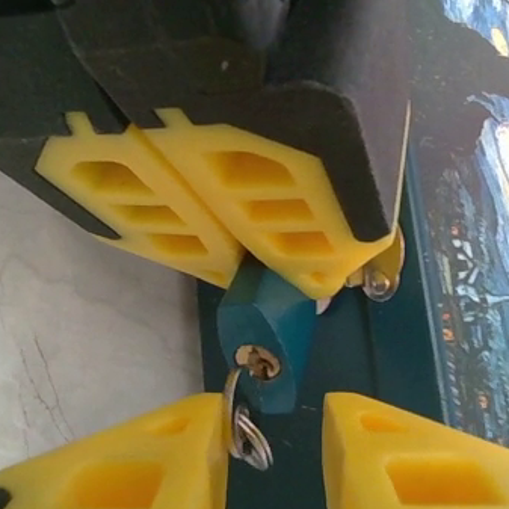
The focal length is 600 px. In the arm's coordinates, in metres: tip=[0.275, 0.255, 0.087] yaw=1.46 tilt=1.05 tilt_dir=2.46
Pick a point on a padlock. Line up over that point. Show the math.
Padlock: at (265, 334)
Going straight down, the gripper lands at: (64, 426)
Gap right in the image: about -0.001 m
Gap up in the image: about 0.015 m
Image right, in the arm's axes = (cos(yaw), sin(yaw)) = (cos(1.46), sin(1.46)) = (0.111, 0.994)
Image up, in the arm's axes = (-sin(yaw), cos(yaw)) = (-0.994, 0.111)
Move = gap right * image right + gap up * image up = -0.001 * (0.111, 0.994) + 0.015 * (-0.994, 0.111) = (-0.015, 0.001) m
Target = tip + move = (0.275, 0.255) + (-0.015, 0.001) = (0.260, 0.256) m
Distance to move = sqrt((-0.015)^2 + 0.001^2) = 0.015 m
Lined up before moving (within 0.02 m)? 0.015 < 0.02, so yes
